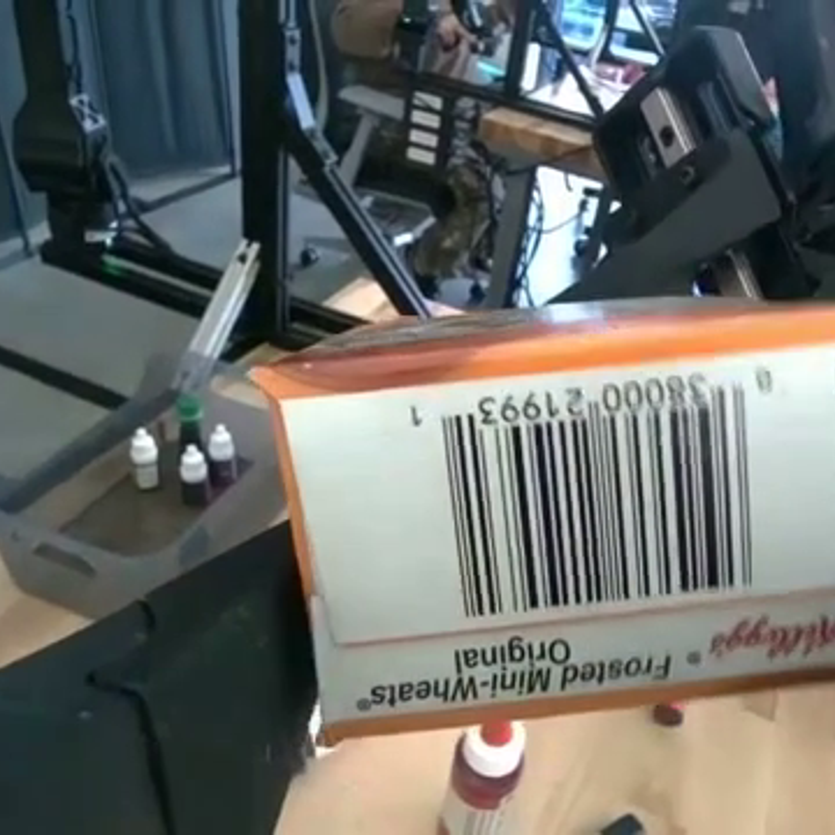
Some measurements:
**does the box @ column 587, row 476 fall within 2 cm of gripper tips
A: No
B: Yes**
A: No

